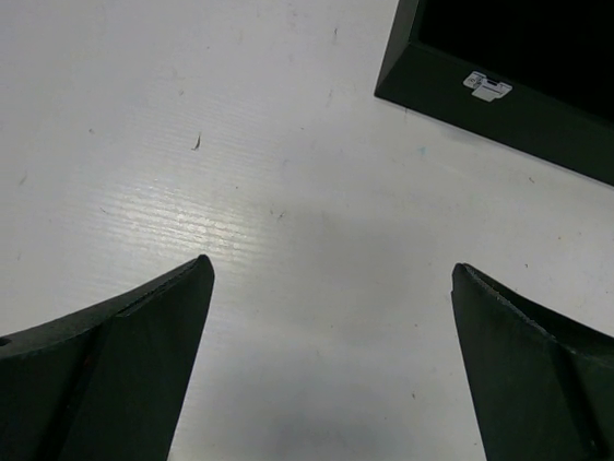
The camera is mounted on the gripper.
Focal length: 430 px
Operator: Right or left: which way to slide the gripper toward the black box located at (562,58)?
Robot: Right
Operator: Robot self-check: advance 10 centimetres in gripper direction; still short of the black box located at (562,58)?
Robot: Yes
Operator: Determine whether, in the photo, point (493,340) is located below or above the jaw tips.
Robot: Below
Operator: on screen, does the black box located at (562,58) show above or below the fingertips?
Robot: Above
